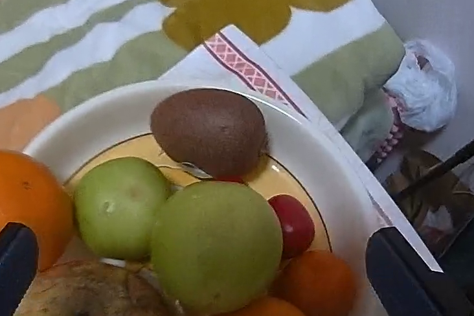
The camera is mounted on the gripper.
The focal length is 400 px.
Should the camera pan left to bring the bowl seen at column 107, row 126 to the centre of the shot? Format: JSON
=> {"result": "yes"}
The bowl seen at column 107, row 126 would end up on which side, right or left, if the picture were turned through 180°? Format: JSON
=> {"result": "right"}
